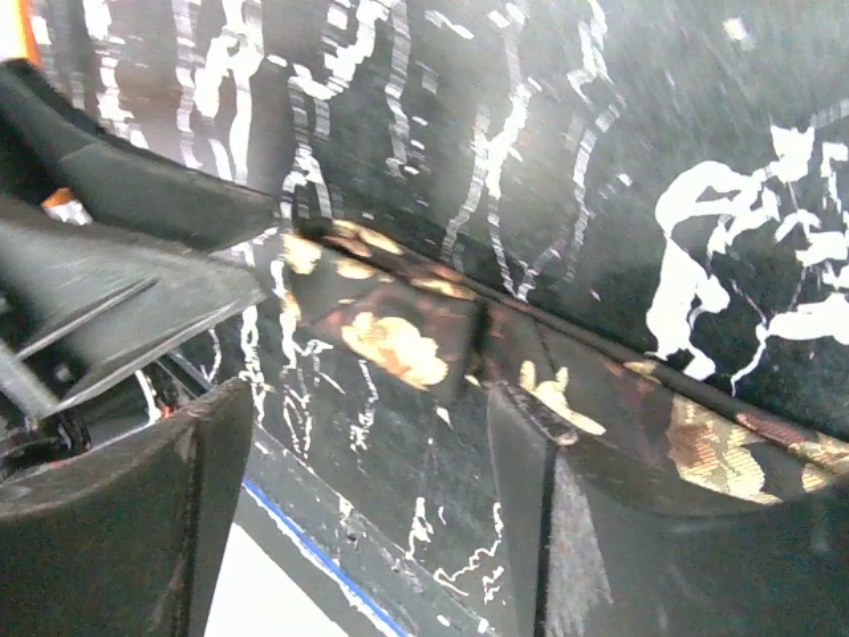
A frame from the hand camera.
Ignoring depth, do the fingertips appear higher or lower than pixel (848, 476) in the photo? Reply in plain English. The fingertips are higher in the photo.
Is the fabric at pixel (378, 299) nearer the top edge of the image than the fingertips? Yes.
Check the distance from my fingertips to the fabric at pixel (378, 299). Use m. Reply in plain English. 0.053 metres from the fingertips.
